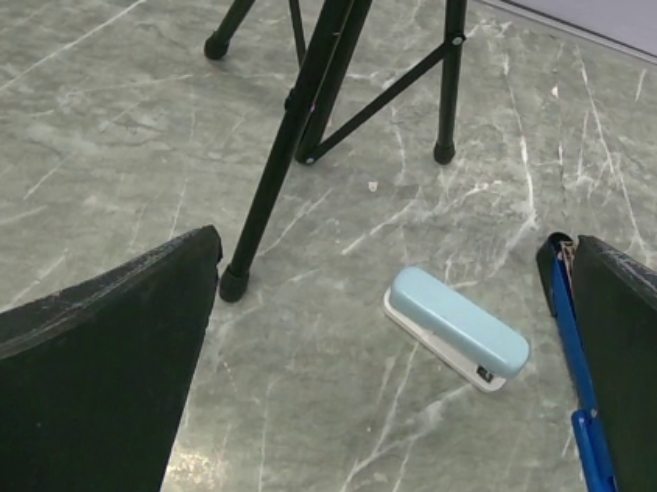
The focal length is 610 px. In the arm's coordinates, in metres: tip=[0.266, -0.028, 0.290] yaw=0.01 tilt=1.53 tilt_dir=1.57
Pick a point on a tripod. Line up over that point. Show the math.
Tripod: pixel (329, 44)
Going straight down, the gripper lands at: (245, 467)
Gap right in the picture ≈ -0.011 m, ignoring height (the point only appears right of the landing spot because of the viewpoint)
Gap up in the picture ≈ 0.162 m
Picture right, in the arm's axes = (cos(yaw), sin(yaw)) = (cos(0.01), sin(0.01)) = (1.000, 0.010)
Picture up, in the arm's axes = (-sin(yaw), cos(yaw)) = (-0.010, 1.000)
Move = gap right * picture right + gap up * picture up = -0.011 * (1.000, 0.010) + 0.162 * (-0.010, 1.000) = (-0.013, 0.162) m
Target = tip + move = (0.266, -0.028) + (-0.013, 0.162) = (0.253, 0.134) m
Distance to move = sqrt((-0.013)^2 + 0.162^2) = 0.163 m
Lined up before the move (within 0.02 m)? 0.163 >= 0.02, so no
